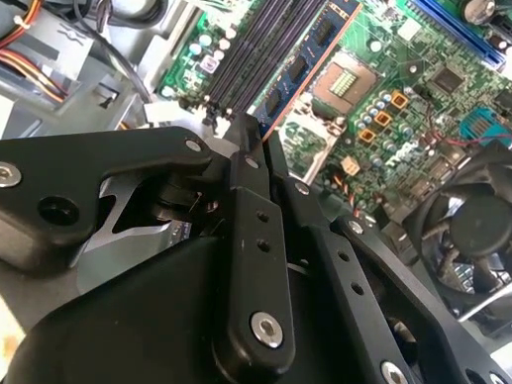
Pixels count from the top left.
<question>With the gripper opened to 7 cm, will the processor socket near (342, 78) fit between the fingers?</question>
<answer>yes</answer>
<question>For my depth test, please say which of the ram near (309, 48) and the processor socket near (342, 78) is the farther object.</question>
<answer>the processor socket</answer>
